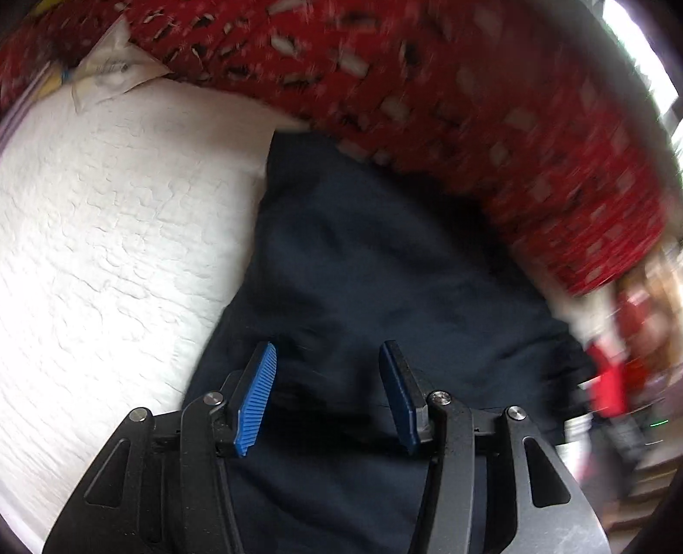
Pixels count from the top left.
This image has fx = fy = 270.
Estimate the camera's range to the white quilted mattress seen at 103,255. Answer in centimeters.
Roughly 13.7 centimeters.
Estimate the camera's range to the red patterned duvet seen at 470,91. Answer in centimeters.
Roughly 19.0 centimeters.
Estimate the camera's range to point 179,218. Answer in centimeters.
Roughly 17.3 centimeters.
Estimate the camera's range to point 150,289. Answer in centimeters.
Roughly 14.6 centimeters.
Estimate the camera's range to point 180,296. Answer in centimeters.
Roughly 15.3 centimeters.
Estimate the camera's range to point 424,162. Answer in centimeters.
Roughly 27.7 centimeters.
